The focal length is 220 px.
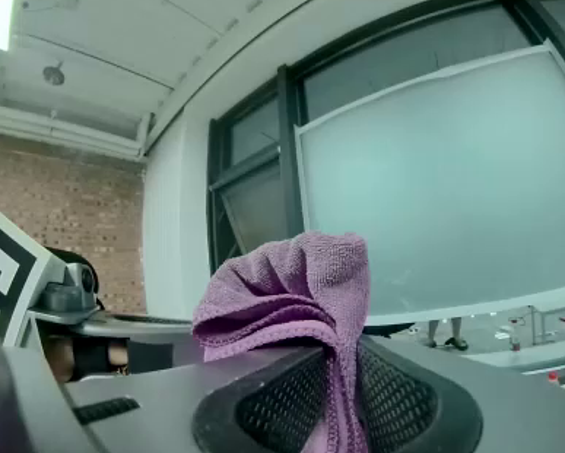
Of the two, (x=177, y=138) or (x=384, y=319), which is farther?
(x=177, y=138)

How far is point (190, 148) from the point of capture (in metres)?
1.923

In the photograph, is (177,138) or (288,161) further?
(177,138)

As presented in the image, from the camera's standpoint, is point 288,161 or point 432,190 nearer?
point 432,190

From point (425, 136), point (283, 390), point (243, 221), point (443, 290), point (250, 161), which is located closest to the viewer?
point (283, 390)

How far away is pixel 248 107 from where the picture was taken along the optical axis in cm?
187.5

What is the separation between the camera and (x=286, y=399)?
7.4cm

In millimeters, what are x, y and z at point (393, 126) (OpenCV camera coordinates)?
(563, -546, 1013)

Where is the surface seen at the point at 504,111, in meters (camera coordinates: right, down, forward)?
(0.983, -0.566, 0.625)

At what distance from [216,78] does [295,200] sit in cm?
126.9

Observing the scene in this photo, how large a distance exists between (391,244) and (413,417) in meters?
1.055

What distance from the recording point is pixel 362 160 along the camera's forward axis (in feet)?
3.690

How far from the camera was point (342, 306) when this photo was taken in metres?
0.098

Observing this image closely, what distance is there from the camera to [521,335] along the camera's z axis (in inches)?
27.54

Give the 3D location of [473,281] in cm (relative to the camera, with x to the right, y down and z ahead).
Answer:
(81.5, 24.4, 70.7)

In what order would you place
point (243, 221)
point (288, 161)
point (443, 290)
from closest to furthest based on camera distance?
1. point (443, 290)
2. point (288, 161)
3. point (243, 221)

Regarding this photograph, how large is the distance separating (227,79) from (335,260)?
2.014 meters

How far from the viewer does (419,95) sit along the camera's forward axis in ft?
3.009

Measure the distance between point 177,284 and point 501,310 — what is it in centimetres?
208.7

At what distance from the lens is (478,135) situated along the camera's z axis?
717mm

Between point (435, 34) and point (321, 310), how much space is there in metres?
1.690

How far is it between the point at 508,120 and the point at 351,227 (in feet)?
3.192

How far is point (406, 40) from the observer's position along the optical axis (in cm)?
101.1
